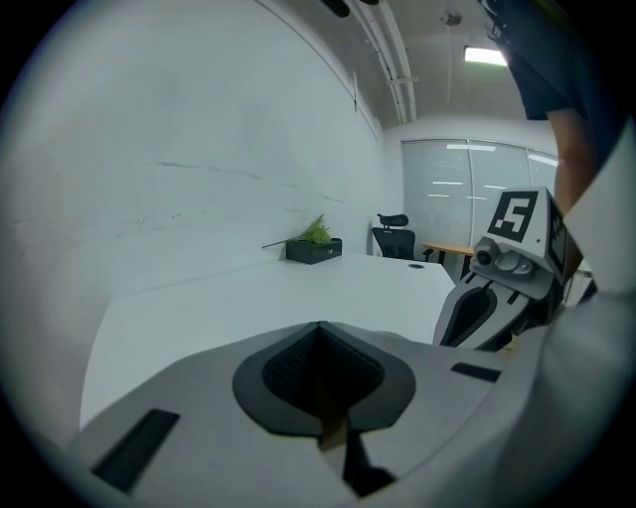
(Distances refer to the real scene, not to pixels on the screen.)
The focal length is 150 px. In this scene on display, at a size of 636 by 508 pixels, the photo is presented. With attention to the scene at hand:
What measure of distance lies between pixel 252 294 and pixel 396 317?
0.302 metres

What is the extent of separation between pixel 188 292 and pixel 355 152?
1.391 m

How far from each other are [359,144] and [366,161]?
0.215 metres

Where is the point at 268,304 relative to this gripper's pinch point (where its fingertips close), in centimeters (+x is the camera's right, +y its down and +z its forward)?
(-10.8, 5.3, 17.9)

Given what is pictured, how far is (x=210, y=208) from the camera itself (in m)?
0.360

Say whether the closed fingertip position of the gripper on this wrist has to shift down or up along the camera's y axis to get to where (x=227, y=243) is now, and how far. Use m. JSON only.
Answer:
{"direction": "up", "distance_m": 0.079}

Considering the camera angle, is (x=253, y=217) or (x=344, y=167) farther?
(x=344, y=167)

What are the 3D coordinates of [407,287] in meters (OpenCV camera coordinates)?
(0.247, 0.097, 0.370)

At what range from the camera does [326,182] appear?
2.674ft

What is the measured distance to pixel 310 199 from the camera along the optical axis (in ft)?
2.365

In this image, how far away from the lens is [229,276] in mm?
400

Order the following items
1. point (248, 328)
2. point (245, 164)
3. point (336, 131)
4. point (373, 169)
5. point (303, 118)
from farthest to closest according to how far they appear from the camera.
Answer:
point (373, 169)
point (336, 131)
point (303, 118)
point (245, 164)
point (248, 328)

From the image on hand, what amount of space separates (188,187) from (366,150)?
1.580m

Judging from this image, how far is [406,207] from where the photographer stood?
2.127 metres

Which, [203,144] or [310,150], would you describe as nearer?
[203,144]

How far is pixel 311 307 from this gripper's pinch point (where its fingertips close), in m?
0.187

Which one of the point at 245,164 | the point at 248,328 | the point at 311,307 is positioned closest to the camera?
the point at 248,328

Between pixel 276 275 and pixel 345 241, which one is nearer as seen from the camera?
pixel 276 275

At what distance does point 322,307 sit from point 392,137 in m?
2.871

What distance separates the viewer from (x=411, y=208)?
2.091 metres

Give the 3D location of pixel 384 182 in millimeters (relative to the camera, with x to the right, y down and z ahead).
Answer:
(1005, -1065, 2048)

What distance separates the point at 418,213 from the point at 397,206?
1.149ft

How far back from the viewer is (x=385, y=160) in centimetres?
206.1

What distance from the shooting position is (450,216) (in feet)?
5.891

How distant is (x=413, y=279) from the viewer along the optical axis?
423 mm

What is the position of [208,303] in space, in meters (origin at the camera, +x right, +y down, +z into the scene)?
(-0.227, 0.106, 0.262)

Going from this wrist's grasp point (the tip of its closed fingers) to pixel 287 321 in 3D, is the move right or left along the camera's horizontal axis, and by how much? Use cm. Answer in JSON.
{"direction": "left", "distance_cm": 5.9}
